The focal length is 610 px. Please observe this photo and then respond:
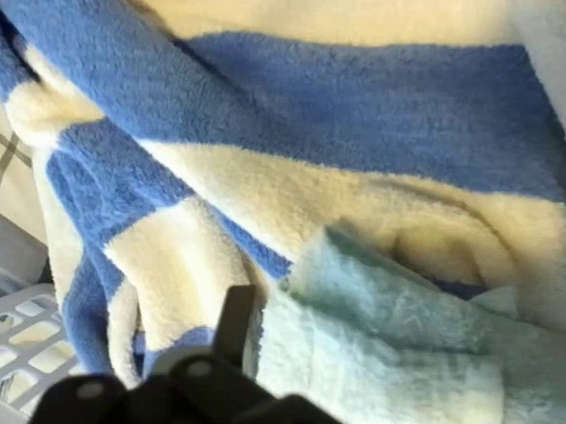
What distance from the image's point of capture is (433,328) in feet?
0.657

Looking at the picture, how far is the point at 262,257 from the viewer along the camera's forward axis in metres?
0.264

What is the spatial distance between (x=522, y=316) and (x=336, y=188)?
3.56 inches

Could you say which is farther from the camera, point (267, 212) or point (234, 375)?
point (267, 212)

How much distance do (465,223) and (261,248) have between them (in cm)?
8.7

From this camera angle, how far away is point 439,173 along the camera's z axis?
0.239 metres

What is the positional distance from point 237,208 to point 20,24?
0.167 metres

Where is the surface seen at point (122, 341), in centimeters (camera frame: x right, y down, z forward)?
(-10.2, 8.3, 39.3)

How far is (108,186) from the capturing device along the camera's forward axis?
0.998ft

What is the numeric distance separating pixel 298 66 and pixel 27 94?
166mm

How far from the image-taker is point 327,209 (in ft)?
0.840

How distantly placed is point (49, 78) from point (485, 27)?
22.4 centimetres

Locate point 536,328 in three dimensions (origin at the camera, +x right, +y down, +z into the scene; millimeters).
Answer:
(86, 39, 203)

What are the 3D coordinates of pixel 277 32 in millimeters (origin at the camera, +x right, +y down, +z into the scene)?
(-2, -82, 282)

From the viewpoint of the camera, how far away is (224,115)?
265 mm

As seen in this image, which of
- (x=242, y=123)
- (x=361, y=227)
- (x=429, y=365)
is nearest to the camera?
(x=429, y=365)

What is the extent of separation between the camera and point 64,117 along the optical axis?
336 millimetres

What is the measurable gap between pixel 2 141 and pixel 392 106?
52.7 centimetres

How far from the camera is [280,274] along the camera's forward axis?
0.858 ft

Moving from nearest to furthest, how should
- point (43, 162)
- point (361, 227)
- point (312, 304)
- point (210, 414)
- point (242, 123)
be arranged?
point (210, 414), point (312, 304), point (361, 227), point (242, 123), point (43, 162)

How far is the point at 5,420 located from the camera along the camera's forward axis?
1.538ft

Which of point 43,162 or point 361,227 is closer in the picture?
point 361,227

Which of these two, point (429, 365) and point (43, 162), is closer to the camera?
point (429, 365)
